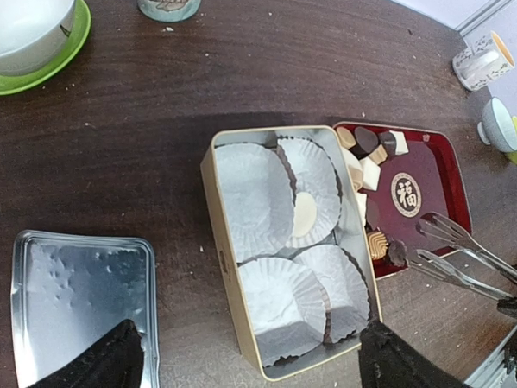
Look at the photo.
From the viewpoint of someone looking back toward the camera, is the green saucer @ column 44, row 75 on their left or right? right
If the green saucer @ column 44, row 75 swapped spots with whatever lies at the centre of the frame, would the centre item head left or right? left
